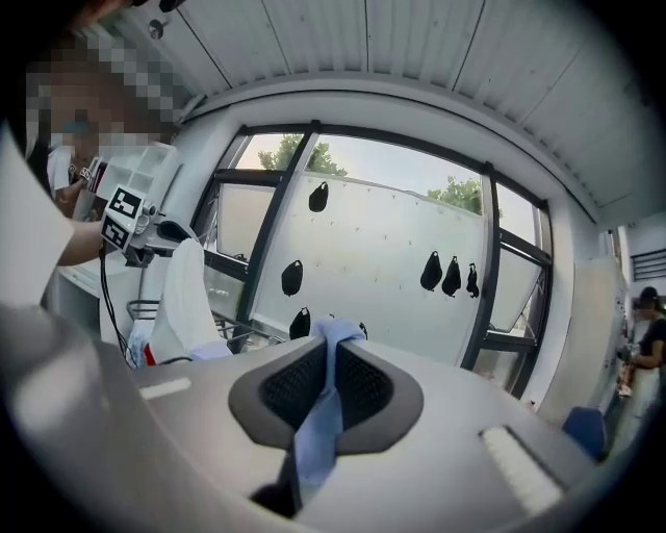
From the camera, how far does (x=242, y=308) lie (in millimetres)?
1032

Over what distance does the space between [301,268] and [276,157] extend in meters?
1.082

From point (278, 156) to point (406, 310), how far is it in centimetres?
169.1

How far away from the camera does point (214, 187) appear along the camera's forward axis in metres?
1.300

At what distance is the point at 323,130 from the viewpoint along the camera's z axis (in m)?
1.246

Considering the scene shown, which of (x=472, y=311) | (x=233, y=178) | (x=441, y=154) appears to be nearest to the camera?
(x=472, y=311)

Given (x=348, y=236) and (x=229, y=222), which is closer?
(x=348, y=236)

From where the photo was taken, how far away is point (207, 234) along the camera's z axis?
4.457ft

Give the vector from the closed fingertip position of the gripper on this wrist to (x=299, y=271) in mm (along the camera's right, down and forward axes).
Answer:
(-240, 31, 1016)

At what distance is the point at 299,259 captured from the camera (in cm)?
113.5

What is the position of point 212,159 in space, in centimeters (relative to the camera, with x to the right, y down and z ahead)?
(-124.0, -102.9, 122.5)

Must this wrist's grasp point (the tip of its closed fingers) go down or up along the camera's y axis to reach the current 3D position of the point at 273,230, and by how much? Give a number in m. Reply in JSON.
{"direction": "up", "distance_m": 0.272}

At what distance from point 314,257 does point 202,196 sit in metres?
1.350

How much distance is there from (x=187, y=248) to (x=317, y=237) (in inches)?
36.45

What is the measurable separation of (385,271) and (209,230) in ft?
5.601

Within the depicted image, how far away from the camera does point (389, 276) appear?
3.391 ft

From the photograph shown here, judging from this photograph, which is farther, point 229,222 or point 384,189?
point 229,222

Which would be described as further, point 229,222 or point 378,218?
point 229,222

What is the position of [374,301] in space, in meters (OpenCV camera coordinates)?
(0.276, 0.282, 1.025)

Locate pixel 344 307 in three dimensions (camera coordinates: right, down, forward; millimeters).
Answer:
(80, 328, 1044)

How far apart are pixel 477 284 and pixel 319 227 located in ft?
4.094

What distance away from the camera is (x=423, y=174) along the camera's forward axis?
1.105 meters

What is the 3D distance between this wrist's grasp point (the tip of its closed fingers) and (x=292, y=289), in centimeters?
105.5

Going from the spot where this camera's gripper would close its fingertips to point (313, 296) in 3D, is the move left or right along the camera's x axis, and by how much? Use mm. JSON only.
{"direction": "left", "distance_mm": 130}

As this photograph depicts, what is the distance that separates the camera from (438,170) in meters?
1.093

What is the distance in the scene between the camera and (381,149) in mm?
1185

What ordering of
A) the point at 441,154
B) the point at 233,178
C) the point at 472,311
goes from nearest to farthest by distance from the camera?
the point at 472,311, the point at 441,154, the point at 233,178
